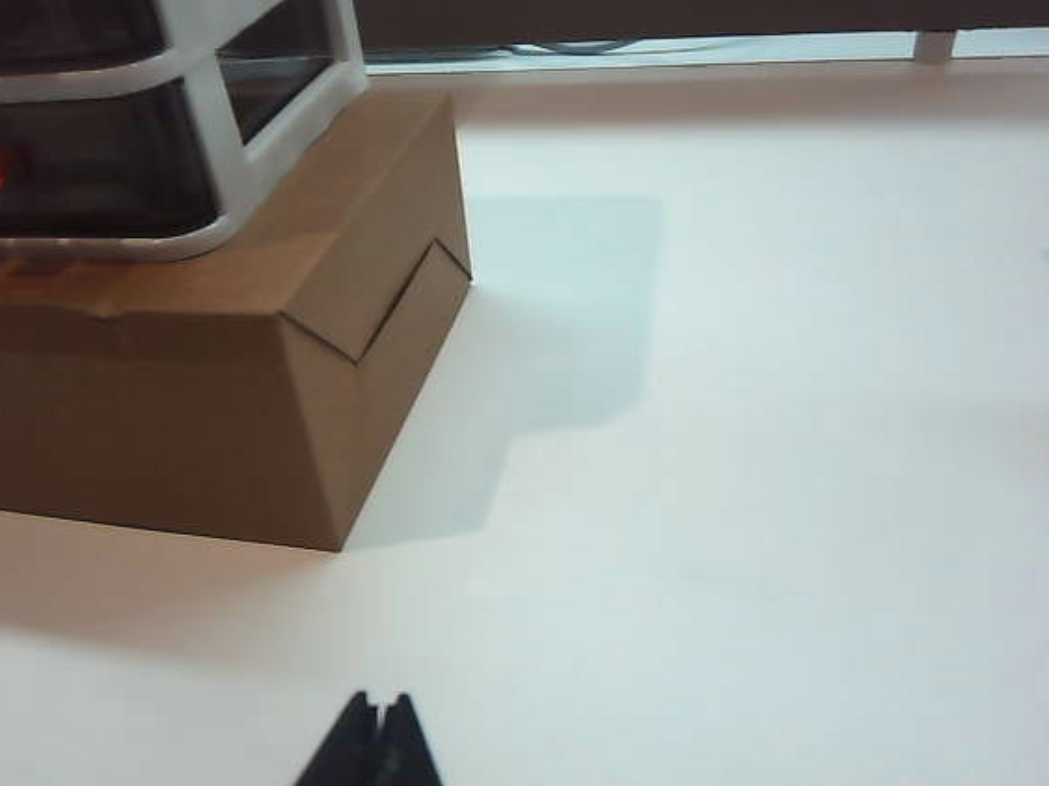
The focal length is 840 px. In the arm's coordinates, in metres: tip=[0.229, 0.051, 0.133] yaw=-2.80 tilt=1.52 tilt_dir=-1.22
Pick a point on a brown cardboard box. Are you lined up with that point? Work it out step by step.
Brown cardboard box: at (138, 405)
Going straight down, the gripper lands: below the image
Error right in the image ≈ -0.099 m
Error up in the image ≈ 0.153 m
Image right, in the arm's axes = (cos(yaw), sin(yaw)) = (cos(-2.80), sin(-2.80)) = (-0.942, -0.335)
Image up, in the arm's axes = (-sin(yaw), cos(yaw)) = (0.335, -0.942)
Move = error right × image right + error up × image up = -0.099 × (-0.942, -0.335) + 0.153 × (0.335, -0.942) = (0.145, -0.111) m
Target = tip + move = (0.229, 0.051) + (0.145, -0.111) = (0.374, -0.060) m
Length of the move = √(0.145² + (-0.111)²) = 0.183 m
Lined up (within 0.02 m)? 0.183 ≥ 0.02, so no
